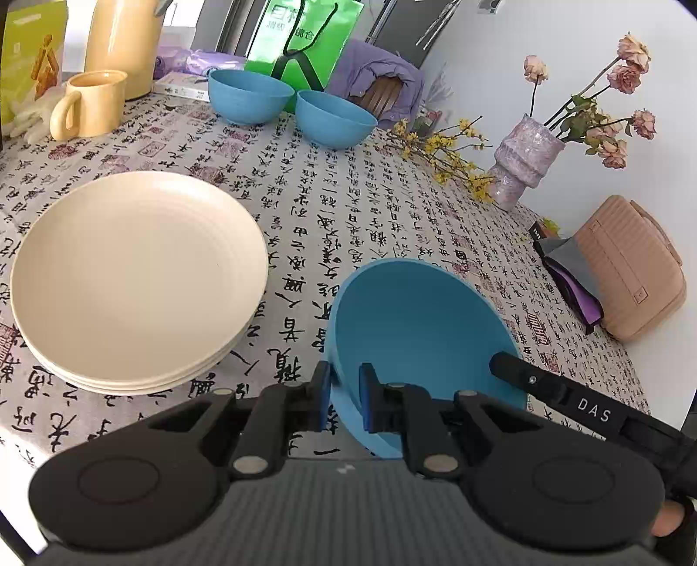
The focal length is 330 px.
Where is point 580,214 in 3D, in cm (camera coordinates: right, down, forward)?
(75.4, -24.5, 83.6)

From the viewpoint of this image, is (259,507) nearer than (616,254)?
Yes

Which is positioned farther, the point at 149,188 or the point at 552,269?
the point at 552,269

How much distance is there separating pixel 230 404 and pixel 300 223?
291 mm

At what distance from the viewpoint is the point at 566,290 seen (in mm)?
550

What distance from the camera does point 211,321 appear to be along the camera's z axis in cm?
22.0

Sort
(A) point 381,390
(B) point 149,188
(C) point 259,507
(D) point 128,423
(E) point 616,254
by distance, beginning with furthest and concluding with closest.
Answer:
(E) point 616,254, (B) point 149,188, (D) point 128,423, (A) point 381,390, (C) point 259,507

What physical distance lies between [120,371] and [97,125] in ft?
1.206

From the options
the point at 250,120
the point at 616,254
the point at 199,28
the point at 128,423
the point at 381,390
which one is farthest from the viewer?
the point at 199,28

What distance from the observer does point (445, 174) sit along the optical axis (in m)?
0.706

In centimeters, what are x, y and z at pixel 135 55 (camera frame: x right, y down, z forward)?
(-34.9, -38.9, 34.4)

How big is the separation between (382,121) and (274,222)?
3.424ft

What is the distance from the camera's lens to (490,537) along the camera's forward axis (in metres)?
0.037

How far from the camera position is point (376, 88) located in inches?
43.70

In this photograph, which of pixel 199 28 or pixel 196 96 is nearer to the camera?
pixel 196 96

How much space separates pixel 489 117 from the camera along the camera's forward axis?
1454mm

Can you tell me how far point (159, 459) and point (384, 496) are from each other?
0.046 metres

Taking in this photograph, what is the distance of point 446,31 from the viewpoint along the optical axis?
216.5 centimetres

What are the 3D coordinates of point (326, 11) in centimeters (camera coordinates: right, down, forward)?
(-3.7, -52.2, 44.1)

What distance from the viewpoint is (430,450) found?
0.064 meters

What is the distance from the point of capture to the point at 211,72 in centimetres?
41.3

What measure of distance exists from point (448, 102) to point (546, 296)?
193.1 centimetres

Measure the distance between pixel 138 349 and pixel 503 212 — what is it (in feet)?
2.635
